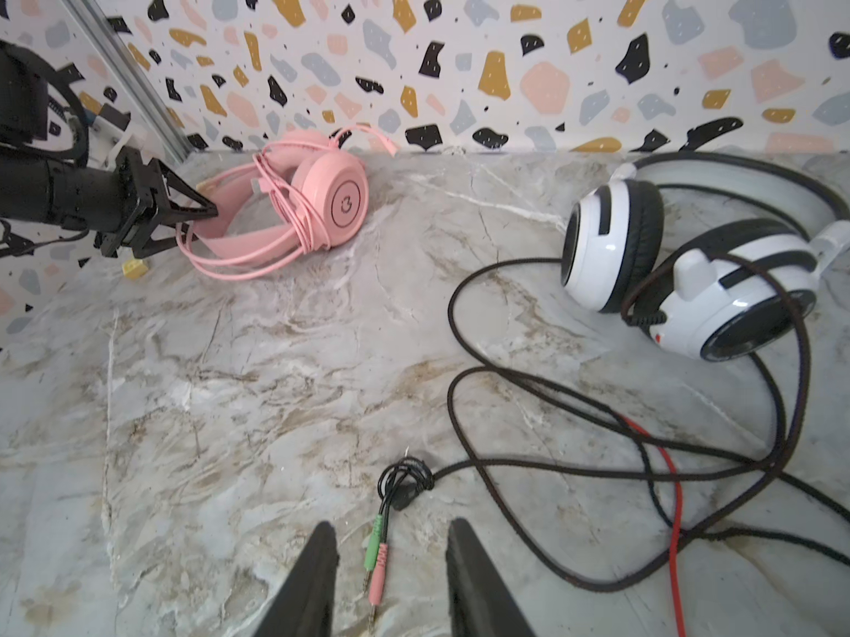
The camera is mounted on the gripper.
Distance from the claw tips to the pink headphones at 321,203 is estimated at 0.369m.
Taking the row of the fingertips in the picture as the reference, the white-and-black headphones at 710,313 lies above it.
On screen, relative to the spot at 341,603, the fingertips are higher.
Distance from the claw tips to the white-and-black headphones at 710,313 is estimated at 0.255m.
